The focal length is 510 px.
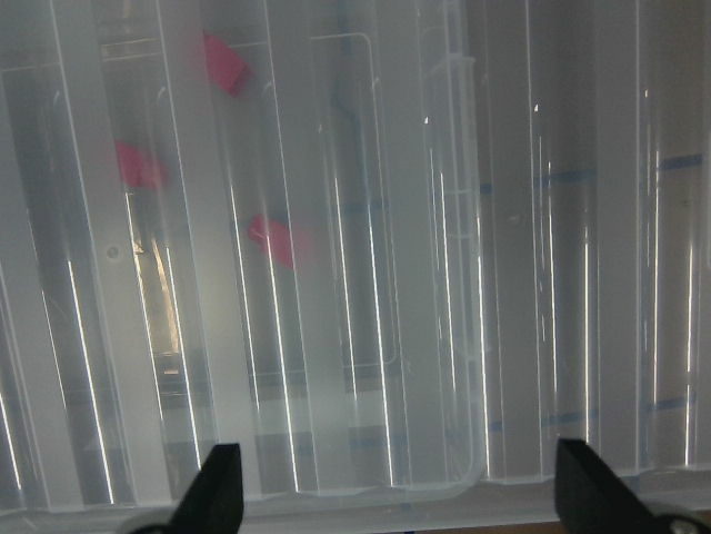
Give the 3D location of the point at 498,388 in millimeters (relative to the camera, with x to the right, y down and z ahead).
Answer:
(85, 78, 320)

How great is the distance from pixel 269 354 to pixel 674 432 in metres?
0.260

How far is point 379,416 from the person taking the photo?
324 millimetres

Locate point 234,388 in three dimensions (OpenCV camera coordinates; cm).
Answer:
(-8.0, 7.8, 32.2)

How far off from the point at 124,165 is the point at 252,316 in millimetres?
116

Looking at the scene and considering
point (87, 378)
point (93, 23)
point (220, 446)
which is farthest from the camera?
point (87, 378)

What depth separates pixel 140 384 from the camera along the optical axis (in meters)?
0.321

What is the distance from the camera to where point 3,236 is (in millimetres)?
306

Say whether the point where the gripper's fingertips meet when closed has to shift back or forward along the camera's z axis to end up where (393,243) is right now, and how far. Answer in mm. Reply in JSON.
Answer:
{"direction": "forward", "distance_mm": 147}

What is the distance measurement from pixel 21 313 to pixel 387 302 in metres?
0.224

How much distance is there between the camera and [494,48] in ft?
0.943

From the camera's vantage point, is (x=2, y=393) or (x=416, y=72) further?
(x=2, y=393)

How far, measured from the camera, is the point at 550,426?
0.323 meters

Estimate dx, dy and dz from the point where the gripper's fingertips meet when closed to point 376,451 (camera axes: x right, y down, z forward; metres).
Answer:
(-0.002, 0.059, 0.168)

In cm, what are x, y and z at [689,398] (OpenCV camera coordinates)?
(20.4, 8.4, 31.9)

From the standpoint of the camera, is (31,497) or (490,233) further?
(31,497)

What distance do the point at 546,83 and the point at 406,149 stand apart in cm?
8.7

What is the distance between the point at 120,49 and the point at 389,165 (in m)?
0.165

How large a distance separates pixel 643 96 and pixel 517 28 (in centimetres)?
8.2

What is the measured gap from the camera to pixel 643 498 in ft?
1.081

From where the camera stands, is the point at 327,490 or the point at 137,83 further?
the point at 327,490

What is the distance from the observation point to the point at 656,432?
0.323 m

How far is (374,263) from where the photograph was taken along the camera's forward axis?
30.8 cm

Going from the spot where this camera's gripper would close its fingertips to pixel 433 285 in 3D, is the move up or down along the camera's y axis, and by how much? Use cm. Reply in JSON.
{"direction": "up", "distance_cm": 4.7}

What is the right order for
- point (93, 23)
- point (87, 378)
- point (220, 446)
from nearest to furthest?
point (220, 446) < point (93, 23) < point (87, 378)

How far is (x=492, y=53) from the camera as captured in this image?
288 millimetres

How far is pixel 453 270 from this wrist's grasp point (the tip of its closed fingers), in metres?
0.165
